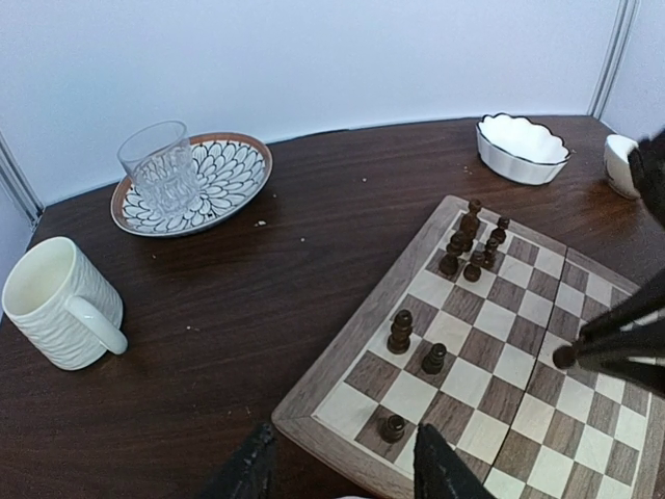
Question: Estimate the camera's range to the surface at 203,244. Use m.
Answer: Approx. 0.358 metres.

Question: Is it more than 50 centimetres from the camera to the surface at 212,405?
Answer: Nope.

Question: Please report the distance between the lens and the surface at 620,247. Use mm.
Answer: Approx. 344 millimetres.

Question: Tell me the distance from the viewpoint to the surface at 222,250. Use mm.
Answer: Approx. 352 millimetres.

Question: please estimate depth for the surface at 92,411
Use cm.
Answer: Approx. 23.0 centimetres.

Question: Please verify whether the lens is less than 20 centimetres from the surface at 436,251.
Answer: Nope.

